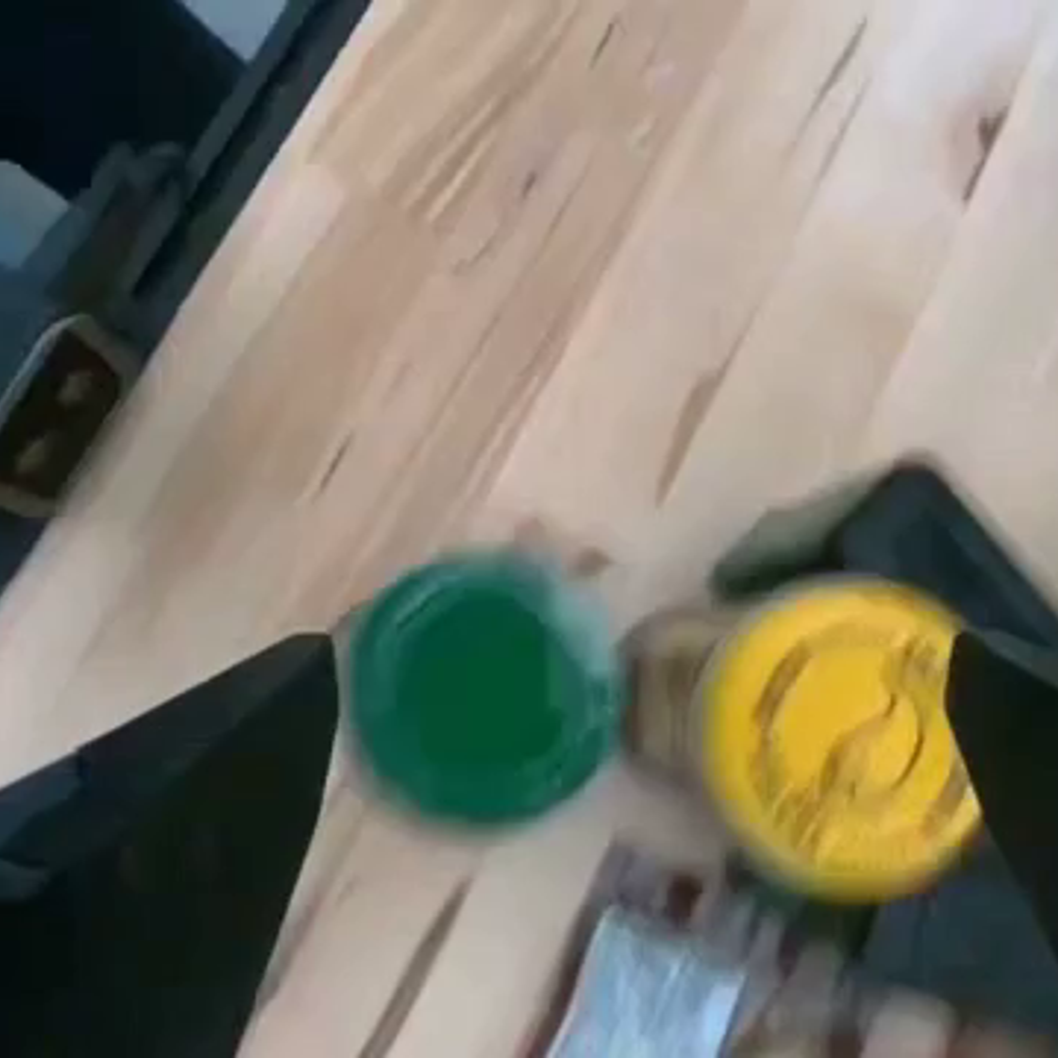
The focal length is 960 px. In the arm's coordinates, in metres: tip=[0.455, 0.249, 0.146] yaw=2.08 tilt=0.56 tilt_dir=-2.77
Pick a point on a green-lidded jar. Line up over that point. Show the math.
Green-lidded jar: pixel (480, 650)
Spot straight below the gripper: (609, 693)
Offset right in the image ≈ -0.019 m
Offset up in the image ≈ 0.006 m
Image right, in the arm's axes = (cos(yaw), sin(yaw)) = (cos(2.08), sin(2.08)) = (-0.487, 0.873)
Image up, in the arm's axes = (-sin(yaw), cos(yaw)) = (-0.873, -0.487)
Move = offset right × image right + offset up × image up = -0.019 × (-0.487, 0.873) + 0.006 × (-0.873, -0.487) = (0.004, -0.020) m
Target = tip + move = (0.455, 0.249) + (0.004, -0.020) = (0.459, 0.229) m
Distance to move = √(0.004² + (-0.020)²) = 0.02040 m
Lined up before the move (within 0.02 m)? 0.02040 ≥ 0.02, so no
